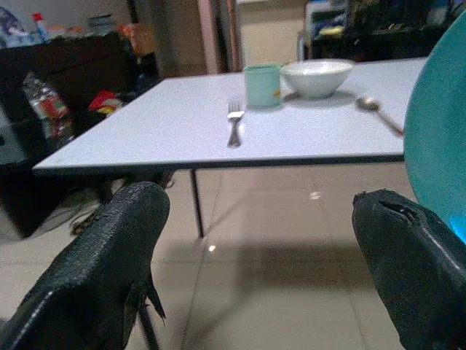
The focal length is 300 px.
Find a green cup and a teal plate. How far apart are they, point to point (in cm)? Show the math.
Green cup: pixel (261, 76), depth ≈ 57.0 cm
Teal plate: pixel (435, 116), depth ≈ 18.1 cm
Offset across the image ≈ 17.5 cm
Depth offset = 57.0 - 18.1 = 38.9 cm
Straight-line distance = sqrt(offset across the image^2 + depth offset^2) = sqrt(17.5^2 + 38.9^2) = 42.7 cm
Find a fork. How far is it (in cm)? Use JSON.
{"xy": [235, 113], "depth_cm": 55.8}
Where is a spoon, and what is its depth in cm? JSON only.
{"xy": [366, 103], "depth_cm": 53.5}
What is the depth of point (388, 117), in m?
0.485
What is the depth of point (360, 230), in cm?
9.4
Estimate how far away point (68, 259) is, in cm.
6.0
